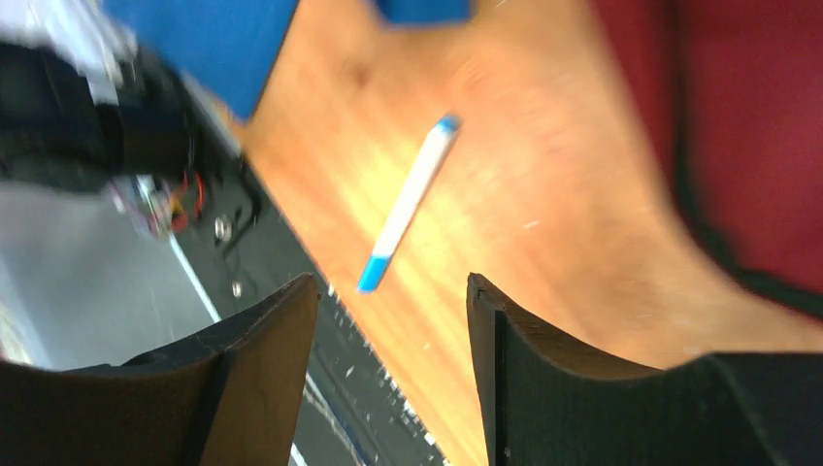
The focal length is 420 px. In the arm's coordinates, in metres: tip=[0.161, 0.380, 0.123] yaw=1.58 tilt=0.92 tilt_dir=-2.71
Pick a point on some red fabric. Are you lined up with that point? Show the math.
Red fabric: pixel (752, 39)
Going straight down, the gripper lands at: (484, 254)
Gap right in the picture ~ 0.116 m
Gap up in the picture ~ 0.095 m
Picture right, in the arm's axes = (cos(yaw), sin(yaw)) = (cos(1.58), sin(1.58)) = (-0.009, 1.000)
Picture up, in the arm's axes = (-sin(yaw), cos(yaw)) = (-1.000, -0.009)
Move = gap right * picture right + gap up * picture up = 0.116 * (-0.009, 1.000) + 0.095 * (-1.000, -0.009) = (-0.096, 0.115) m
Goal = tip + move = (0.161, 0.380) + (-0.096, 0.115) = (0.065, 0.495) m
Distance to move = sqrt((-0.096)**2 + 0.115**2) = 0.150 m
Lined up (within 0.02 m)? 0.150 >= 0.02, so no
